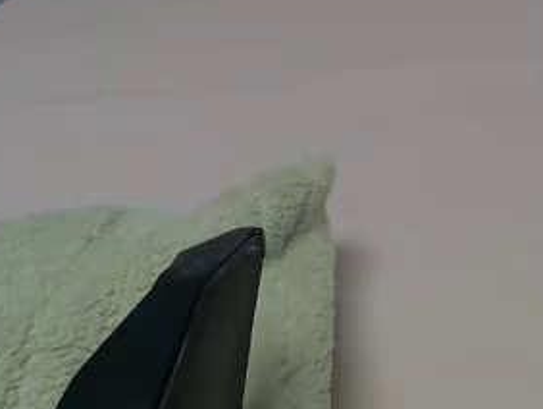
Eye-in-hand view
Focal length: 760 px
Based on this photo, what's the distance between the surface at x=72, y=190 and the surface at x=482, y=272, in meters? It's about 0.209 m.
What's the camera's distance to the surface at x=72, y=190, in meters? Around 0.383 m.
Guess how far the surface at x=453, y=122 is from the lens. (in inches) About 14.4 in from the camera.
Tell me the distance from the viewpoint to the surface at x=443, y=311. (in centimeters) The surface at x=443, y=311 sits about 25.0 cm away.
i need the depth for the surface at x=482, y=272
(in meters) That's 0.262 m.
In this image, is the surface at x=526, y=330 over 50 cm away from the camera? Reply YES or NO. NO
